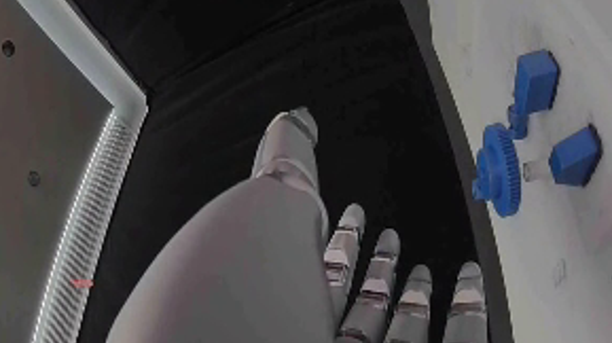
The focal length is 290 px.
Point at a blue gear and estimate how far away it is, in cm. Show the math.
Position in the image: (496, 183)
Edges: (496, 123), (496, 210)
Apparent span = 210 - 123 = 87 px
Actual span ≈ 5.7 cm
Distance = focal length * actual span / apparent span = 290 * 5.7 / 87 = 19.0 cm
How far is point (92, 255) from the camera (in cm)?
120.9
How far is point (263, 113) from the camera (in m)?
1.028
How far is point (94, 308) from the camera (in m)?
1.060
